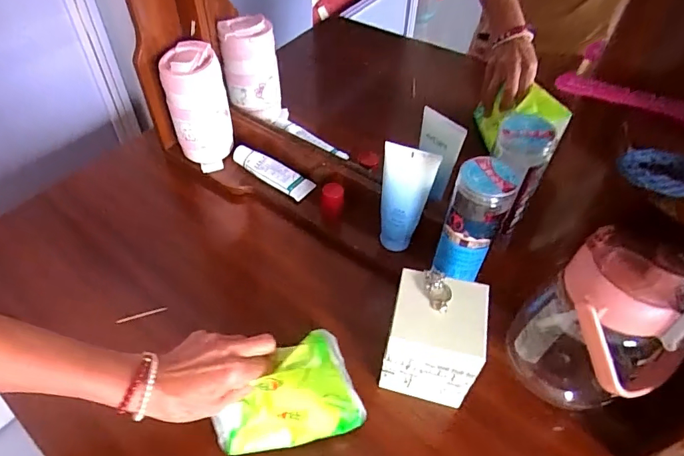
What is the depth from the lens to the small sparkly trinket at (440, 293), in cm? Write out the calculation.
Edges: (429, 269), (446, 311)
True span parallel to the image plane ≈ 4.2 cm
Apparent span = √((446 - 429)² + (311 - 269)²) = 45 px
Focal length ≈ 450 px
Depth = focal length · true span / apparent span = 450 · 4.2 / 45 = 42.0 cm
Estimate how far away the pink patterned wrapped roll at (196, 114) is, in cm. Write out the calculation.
Edges: (181, 41), (218, 171)
True span parallel to the image plane ≈ 19.0 cm
Apparent span = √((218 - 181)² + (171 - 41)²) = 135 px
Depth = focal length · true span / apparent span = 450 · 19.0 / 135 = 63.3 cm
